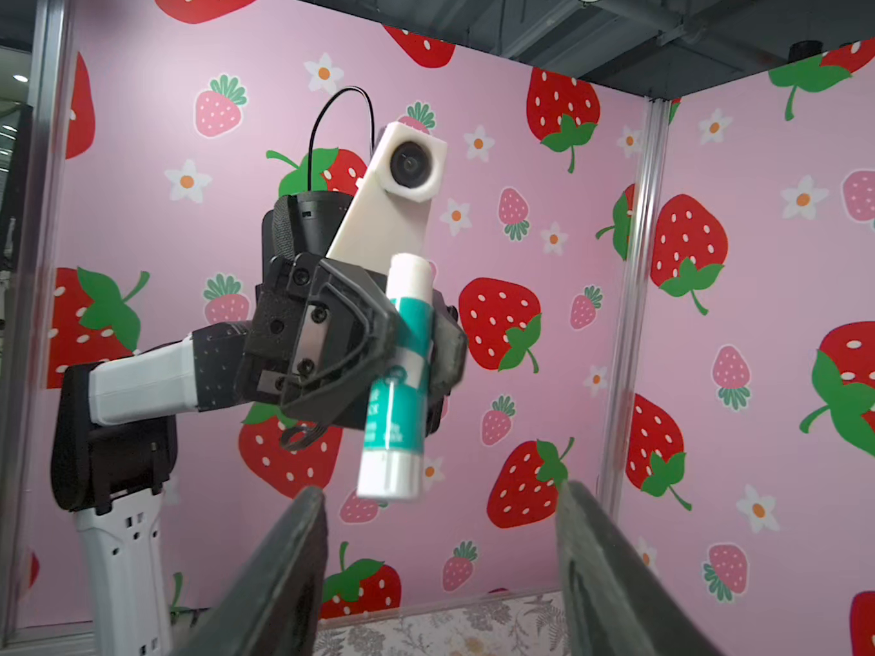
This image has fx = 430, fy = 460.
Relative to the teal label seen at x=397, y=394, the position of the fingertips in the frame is lower.
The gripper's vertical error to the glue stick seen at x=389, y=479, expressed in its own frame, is 2.7 centimetres down.
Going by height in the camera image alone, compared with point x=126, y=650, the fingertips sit higher.
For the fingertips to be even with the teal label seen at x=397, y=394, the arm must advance 5.1 centimetres.
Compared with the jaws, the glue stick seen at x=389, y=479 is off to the left.
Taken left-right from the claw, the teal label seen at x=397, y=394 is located 1.5 centimetres to the left.
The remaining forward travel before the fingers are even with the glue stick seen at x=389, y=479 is 2.9 centimetres.
